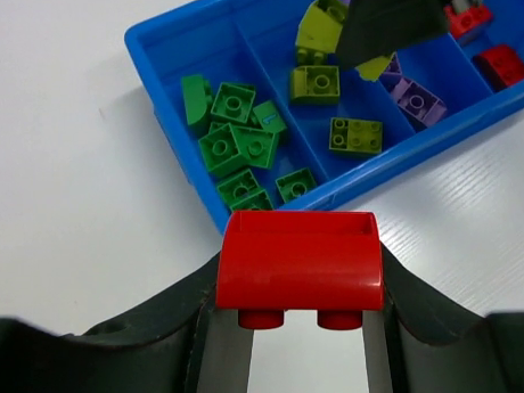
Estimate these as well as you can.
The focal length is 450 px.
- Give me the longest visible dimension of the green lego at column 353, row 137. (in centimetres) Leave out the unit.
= 4.6
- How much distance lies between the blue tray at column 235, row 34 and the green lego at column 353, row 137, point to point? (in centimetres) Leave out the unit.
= 14.6
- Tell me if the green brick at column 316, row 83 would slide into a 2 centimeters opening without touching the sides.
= Nope
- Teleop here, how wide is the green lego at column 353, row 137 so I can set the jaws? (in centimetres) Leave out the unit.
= 3.3
